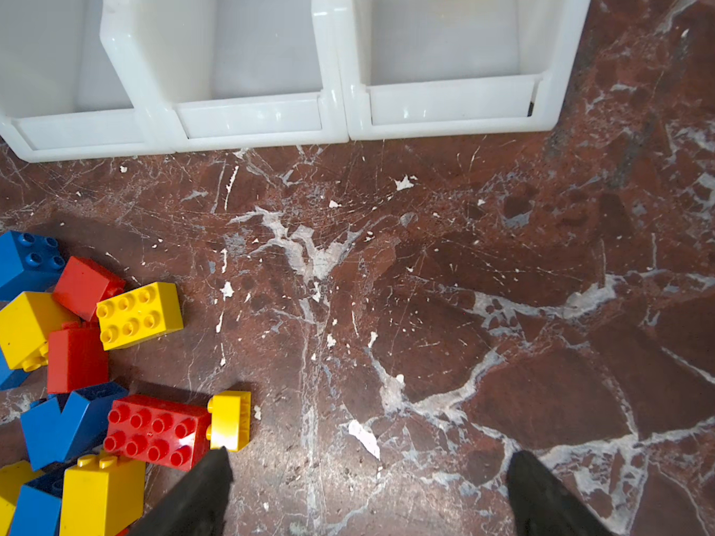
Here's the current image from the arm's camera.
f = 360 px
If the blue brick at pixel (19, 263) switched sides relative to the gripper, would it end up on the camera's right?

yes

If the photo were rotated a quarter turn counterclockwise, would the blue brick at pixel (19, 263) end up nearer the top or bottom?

bottom

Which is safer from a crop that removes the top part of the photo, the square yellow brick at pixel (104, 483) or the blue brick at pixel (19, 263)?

the square yellow brick

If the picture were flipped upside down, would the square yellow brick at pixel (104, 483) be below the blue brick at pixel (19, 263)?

no

